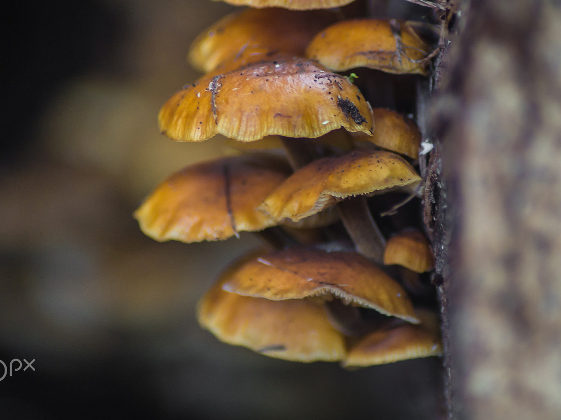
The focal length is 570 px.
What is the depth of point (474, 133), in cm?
7.4
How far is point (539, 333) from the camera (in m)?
0.073
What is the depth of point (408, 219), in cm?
11.2
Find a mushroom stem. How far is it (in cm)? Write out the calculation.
Position in the image: (362, 228)
Edge pixels: (348, 199), (381, 262)
Size in the image = sqrt((381 - 348)**2 + (262 - 199)**2) = 71 px
Physical size ~ 1.3 cm
Depth = focal length * physical size / size in the image = 570 * 1.3 / 71 = 10.4 cm
